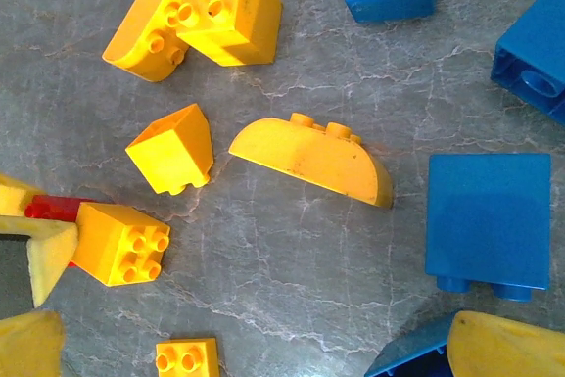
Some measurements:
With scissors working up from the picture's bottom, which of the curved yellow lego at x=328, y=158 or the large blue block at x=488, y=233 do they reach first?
the large blue block
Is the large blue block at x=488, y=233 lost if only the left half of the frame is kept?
yes
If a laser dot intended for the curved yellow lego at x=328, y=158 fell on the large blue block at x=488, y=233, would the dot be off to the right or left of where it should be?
right
